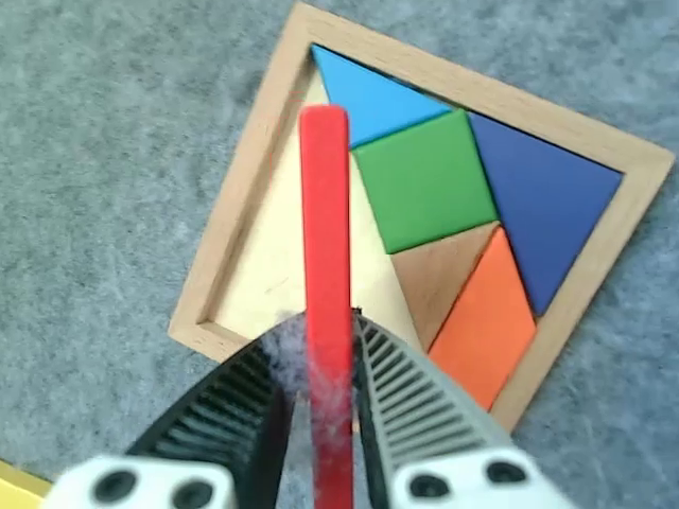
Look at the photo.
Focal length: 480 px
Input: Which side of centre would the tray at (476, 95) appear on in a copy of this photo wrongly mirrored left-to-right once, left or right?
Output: Left.
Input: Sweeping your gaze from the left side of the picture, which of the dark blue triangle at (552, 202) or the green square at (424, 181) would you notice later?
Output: The dark blue triangle.
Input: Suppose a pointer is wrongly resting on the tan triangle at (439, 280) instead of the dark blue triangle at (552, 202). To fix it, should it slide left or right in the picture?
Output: Right.
